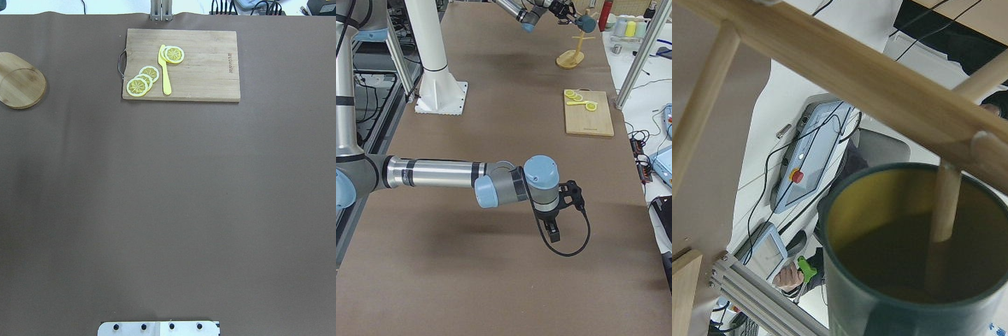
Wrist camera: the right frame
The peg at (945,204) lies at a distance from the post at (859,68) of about 0.065 m.
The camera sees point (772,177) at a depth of 0.913 m.
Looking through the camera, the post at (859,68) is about 0.157 m away.
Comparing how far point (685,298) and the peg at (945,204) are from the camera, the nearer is the peg at (945,204).
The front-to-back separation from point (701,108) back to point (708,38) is 0.185 m.
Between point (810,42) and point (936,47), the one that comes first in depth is point (810,42).
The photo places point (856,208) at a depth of 0.184 m.
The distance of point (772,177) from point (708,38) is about 0.579 m.
